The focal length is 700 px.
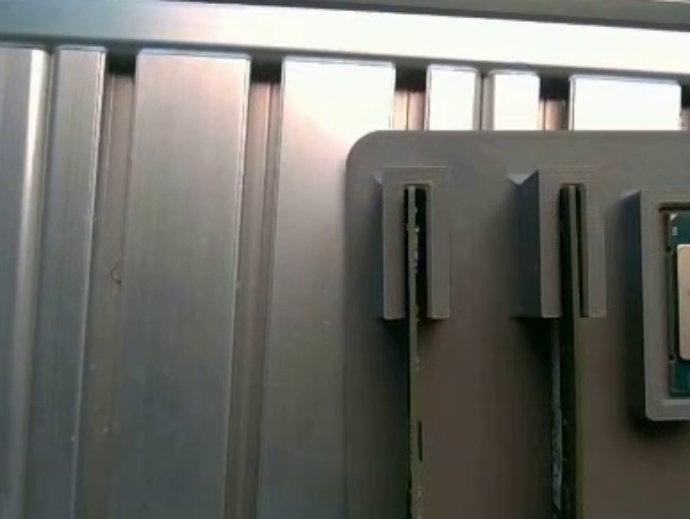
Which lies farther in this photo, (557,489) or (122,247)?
(122,247)

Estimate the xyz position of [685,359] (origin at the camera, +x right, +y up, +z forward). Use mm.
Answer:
(84, -25, 167)

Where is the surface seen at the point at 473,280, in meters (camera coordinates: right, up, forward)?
(0.034, -0.006, 0.183)

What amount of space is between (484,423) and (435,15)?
113mm

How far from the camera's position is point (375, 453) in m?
0.18

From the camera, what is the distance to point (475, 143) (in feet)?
0.61

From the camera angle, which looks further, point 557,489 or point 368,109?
point 368,109

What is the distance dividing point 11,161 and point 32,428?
73mm

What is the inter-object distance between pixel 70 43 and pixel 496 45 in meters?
0.12

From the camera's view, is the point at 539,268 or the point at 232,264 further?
the point at 232,264

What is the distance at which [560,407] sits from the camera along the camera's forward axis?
0.541 ft

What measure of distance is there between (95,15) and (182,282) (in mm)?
78

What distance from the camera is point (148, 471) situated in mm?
188

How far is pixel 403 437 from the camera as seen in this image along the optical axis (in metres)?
0.18

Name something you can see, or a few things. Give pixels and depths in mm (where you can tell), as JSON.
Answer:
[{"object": "ram", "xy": [416, 364]}, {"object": "flat grey plastic holder", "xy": [496, 437], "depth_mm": 179}]

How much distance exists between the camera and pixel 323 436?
7.29 inches

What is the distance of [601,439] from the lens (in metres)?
0.18

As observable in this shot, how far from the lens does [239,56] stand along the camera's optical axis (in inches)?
7.78
